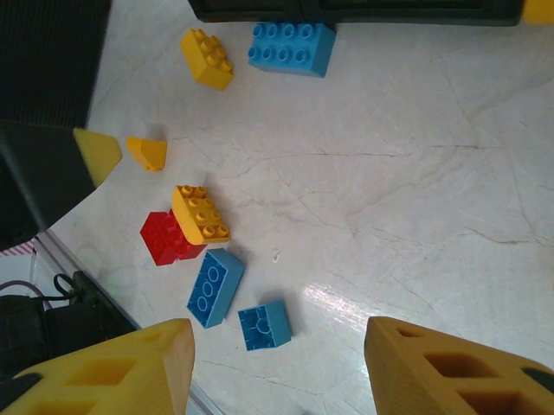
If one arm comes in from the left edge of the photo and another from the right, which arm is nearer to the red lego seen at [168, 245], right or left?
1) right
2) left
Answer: 2
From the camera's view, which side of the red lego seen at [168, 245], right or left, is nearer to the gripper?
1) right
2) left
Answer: 1
